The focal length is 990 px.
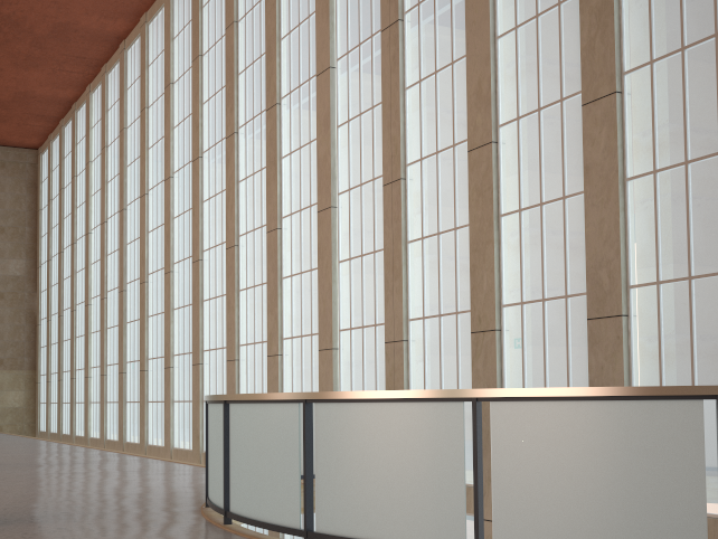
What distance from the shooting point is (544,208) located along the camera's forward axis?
1746 centimetres

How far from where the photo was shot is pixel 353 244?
77.7 feet

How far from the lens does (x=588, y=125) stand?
53.6 ft

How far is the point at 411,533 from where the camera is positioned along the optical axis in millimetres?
9797

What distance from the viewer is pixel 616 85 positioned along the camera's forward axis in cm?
1586

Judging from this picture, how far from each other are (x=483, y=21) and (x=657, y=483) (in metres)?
12.4

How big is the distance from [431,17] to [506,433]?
13668mm

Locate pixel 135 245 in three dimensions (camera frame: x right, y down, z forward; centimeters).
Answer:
(-924, -99, 4086)

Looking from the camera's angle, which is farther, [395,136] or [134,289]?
[134,289]

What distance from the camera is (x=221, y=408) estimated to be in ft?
44.3

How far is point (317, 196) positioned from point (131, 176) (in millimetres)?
18759

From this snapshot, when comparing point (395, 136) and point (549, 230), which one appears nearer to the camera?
point (549, 230)

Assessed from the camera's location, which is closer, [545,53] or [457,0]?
[545,53]

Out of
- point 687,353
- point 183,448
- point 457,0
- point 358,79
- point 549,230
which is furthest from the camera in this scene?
point 183,448

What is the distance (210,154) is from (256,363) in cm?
809

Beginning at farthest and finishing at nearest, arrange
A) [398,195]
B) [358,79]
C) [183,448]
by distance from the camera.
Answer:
[183,448] → [358,79] → [398,195]

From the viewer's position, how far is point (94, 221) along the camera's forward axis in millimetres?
47549

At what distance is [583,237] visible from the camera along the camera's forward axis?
1651cm

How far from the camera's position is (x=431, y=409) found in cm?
979

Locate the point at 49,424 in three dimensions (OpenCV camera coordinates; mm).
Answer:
(-17638, 8812, 55375)

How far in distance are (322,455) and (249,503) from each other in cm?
188

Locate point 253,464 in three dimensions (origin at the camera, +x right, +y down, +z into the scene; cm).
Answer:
(-132, 243, 1216)

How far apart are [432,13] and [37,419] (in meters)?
45.1
